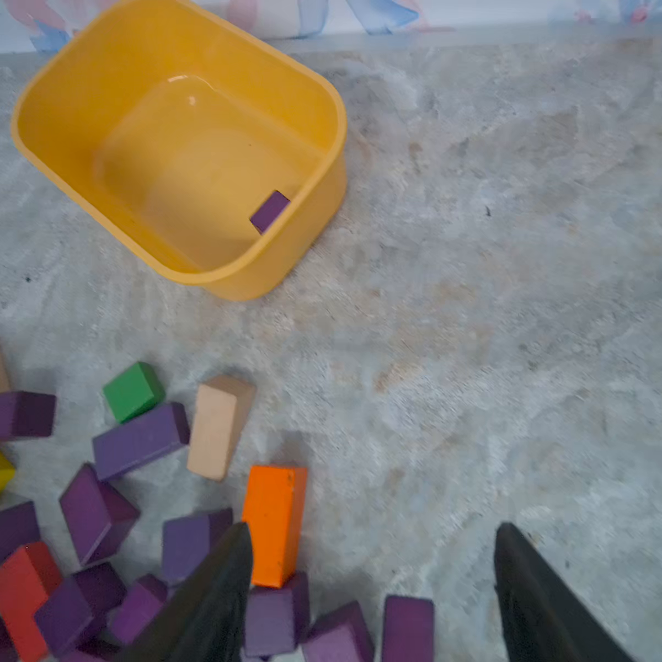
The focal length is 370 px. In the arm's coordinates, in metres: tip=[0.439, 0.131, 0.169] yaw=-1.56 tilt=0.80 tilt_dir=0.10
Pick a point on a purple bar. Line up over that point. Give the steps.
Purple bar: pixel (271, 203)
Spot straight below the gripper: (407, 497)
Gap right in the picture ≈ -0.093 m
Gap up in the picture ≈ 0.185 m
Picture right, in the arm's axes = (cos(yaw), sin(yaw)) = (cos(-1.56), sin(-1.56)) = (0.011, -1.000)
Picture up, in the arm's axes = (-sin(yaw), cos(yaw)) = (1.000, 0.011)
Move = gap right * picture right + gap up * picture up = -0.093 * (0.011, -1.000) + 0.185 * (1.000, 0.011) = (0.184, 0.095) m
New position = tip + move = (0.439, 0.131) + (0.184, 0.095) = (0.623, 0.226) m
Length of the move = sqrt(0.184^2 + 0.095^2) = 0.207 m
Lined up before moving (within 0.02 m)? 0.207 >= 0.02, so no
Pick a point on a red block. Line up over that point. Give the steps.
Red block: pixel (28, 577)
Spot straight below the gripper: (407, 497)
Gap right in the picture ≈ -0.241 m
Gap up in the picture ≈ -0.046 m
Picture right, in the arm's axes = (cos(yaw), sin(yaw)) = (cos(-1.56), sin(-1.56)) = (0.011, -1.000)
Picture up, in the arm's axes = (-sin(yaw), cos(yaw)) = (1.000, 0.011)
Move = gap right * picture right + gap up * picture up = -0.241 * (0.011, -1.000) + (-0.046) * (1.000, 0.011) = (-0.049, 0.240) m
New position = tip + move = (0.439, 0.131) + (-0.049, 0.240) = (0.390, 0.371) m
Length of the move = sqrt((-0.049)^2 + 0.240^2) = 0.245 m
Lined up before moving (within 0.02 m)? 0.245 >= 0.02, so no
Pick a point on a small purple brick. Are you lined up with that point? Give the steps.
Small purple brick: pixel (153, 435)
Spot straight below the gripper: (407, 497)
Gap right in the picture ≈ -0.168 m
Gap up in the picture ≈ 0.036 m
Picture right, in the arm's axes = (cos(yaw), sin(yaw)) = (cos(-1.56), sin(-1.56)) = (0.011, -1.000)
Picture up, in the arm's axes = (-sin(yaw), cos(yaw)) = (1.000, 0.011)
Move = gap right * picture right + gap up * picture up = -0.168 * (0.011, -1.000) + 0.036 * (1.000, 0.011) = (0.034, 0.168) m
New position = tip + move = (0.439, 0.131) + (0.034, 0.168) = (0.473, 0.299) m
Length of the move = sqrt(0.034^2 + 0.168^2) = 0.171 m
Lined up (within 0.02 m)? 0.171 >= 0.02, so no
